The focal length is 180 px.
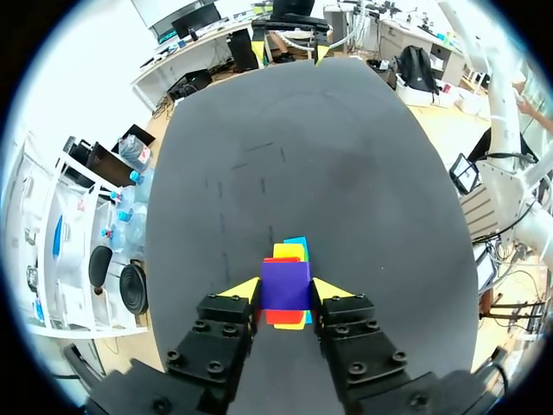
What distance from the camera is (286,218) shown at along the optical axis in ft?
0.96

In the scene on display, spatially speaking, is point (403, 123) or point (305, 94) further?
point (305, 94)

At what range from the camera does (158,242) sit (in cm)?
31.9

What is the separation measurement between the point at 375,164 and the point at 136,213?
1.22 metres

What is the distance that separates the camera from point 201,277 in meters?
0.28

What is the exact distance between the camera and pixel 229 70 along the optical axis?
6.540 feet

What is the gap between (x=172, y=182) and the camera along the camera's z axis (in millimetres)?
365

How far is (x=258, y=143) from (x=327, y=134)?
5.50 inches

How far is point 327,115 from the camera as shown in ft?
1.15

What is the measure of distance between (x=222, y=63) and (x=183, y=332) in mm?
3222

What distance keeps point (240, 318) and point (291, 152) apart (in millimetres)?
306

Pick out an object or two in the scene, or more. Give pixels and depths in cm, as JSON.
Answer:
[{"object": "purple cube", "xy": [285, 284], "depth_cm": 11.0}]

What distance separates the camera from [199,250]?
0.30m

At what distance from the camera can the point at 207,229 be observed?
309 mm

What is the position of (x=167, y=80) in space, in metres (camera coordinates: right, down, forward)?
(-1.990, -2.206, 1.981)

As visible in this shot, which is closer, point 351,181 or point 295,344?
point 295,344

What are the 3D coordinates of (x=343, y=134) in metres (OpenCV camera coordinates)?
(0.117, -0.154, 0.328)

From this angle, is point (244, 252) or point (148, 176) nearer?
point (244, 252)
